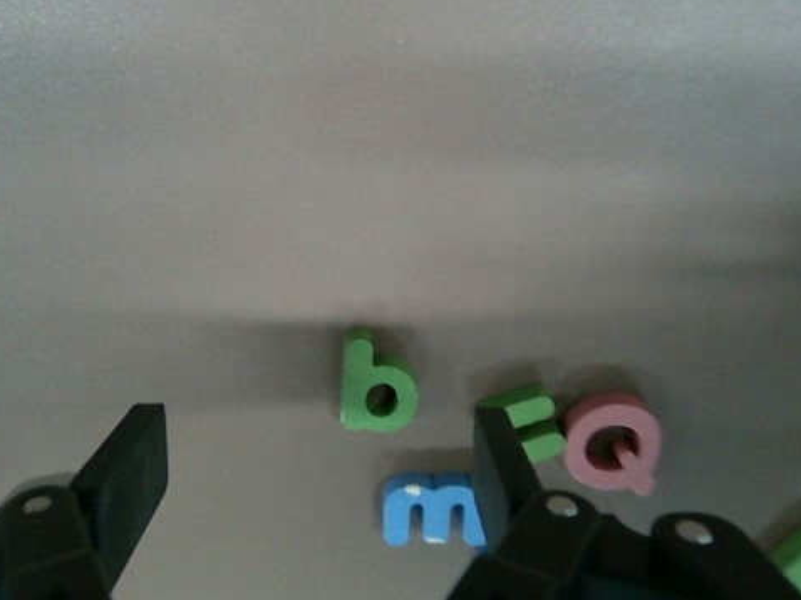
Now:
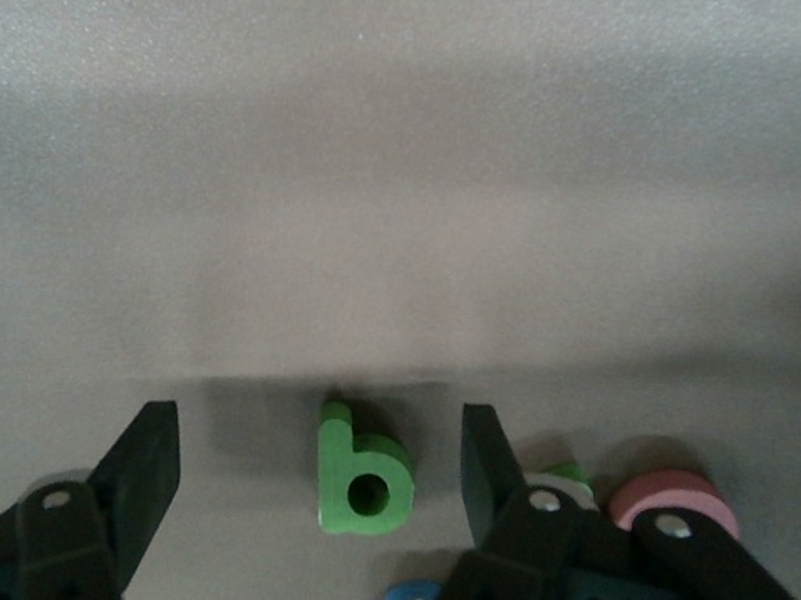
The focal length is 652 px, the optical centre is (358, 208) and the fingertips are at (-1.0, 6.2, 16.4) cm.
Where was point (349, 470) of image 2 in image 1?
[368, 380]
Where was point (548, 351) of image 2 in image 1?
[528, 295]
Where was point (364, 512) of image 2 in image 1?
[377, 413]
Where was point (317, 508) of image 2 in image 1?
[340, 409]
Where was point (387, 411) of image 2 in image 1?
[399, 336]
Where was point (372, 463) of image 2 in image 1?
[387, 375]
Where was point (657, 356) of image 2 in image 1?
[611, 303]
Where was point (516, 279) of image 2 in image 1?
[507, 237]
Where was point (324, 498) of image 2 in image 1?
[346, 401]
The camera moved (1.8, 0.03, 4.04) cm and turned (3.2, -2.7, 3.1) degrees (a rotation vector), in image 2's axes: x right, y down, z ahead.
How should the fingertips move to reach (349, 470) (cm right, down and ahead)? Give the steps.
Same point in image 1: (368, 380)
Lens distortion: small
With the camera's turn undone = (368, 380) rotated by (-3.2, 2.7, -3.1) degrees = (410, 418)
Parallax in x = 410 - 349 = 61 px
Pixels from centre = 410 - 358 = 52 px
Depth = (focal length · move right - pixels from centre · move ahead) / parallax = (652 · 1.8 - 52 · 4.04) / 61 = (1173.6 - 210.08) / 61 = 963.52 / 61 = 15.8 cm
Right of the camera = (x - centre x) · depth / focal length = (349 - 358) · 15.8 / 652 = -0.2 cm
Down from the camera = (y - centre y) · depth / focal length = (470 - 208) · 15.8 / 652 = 6.3 cm
Offset = (right, down, depth) - fingertips = (-0.2, 6.3, 15.8) - (-1.0, 6.2, 16.4) = (0.8, 0.1, -0.6) cm
Would closing now pinch that exact spot? yes
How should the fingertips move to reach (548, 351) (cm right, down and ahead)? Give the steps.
Same point in image 1: (528, 295)
Lens distortion: small
With the camera's turn undone = (528, 295) rotated by (-3.2, 2.7, -3.1) degrees = (568, 323)
Parallax in y = 323 - 351 = -28 px
Pixels from centre = 323 - 208 = 115 px
Depth = (focal length · move down - pixels from centre · move ahead) / parallax = (652 · 0.03 - 115 · 4.04) / (-28) = (19.56 - 464.6) / (-28) = -445.04 / (-28) = 15.9 cm
Right of the camera = (x - centre x) · depth / focal length = (548 - 358) · 15.9 / 652 = 4.6 cm
Down from the camera = (y - centre y) · depth / focal length = (351 - 208) · 15.9 / 652 = 3.5 cm
Offset = (right, down, depth) - fingertips = (4.6, 3.5, 15.9) - (-1.0, 6.2, 16.4) = (5.6, -2.7, -0.5) cm
Would closing now pinch that exact spot? no
